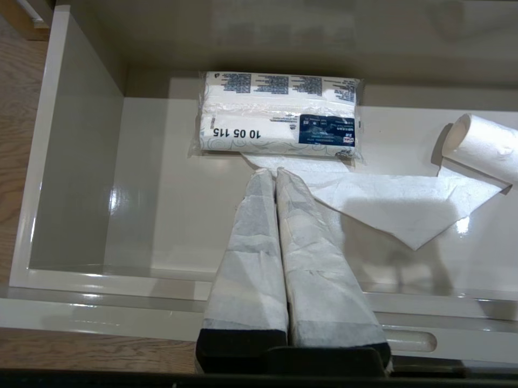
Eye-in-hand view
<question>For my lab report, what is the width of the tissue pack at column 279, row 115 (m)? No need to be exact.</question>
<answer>About 0.10 m</answer>
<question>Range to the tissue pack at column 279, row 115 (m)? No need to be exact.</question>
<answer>About 0.42 m</answer>
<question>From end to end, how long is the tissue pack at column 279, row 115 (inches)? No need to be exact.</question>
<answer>About 8 in</answer>
